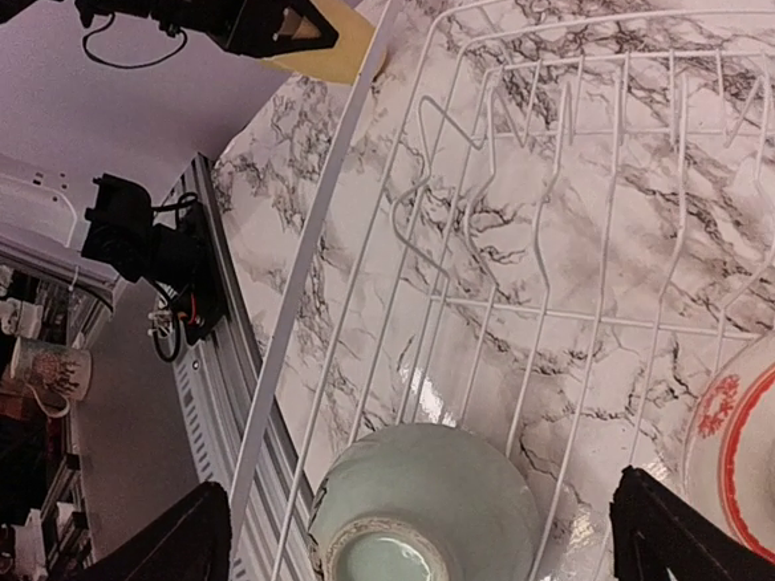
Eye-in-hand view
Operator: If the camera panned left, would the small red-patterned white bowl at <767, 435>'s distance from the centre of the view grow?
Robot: Yes.
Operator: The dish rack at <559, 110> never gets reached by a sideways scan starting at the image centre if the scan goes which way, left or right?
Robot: Left.
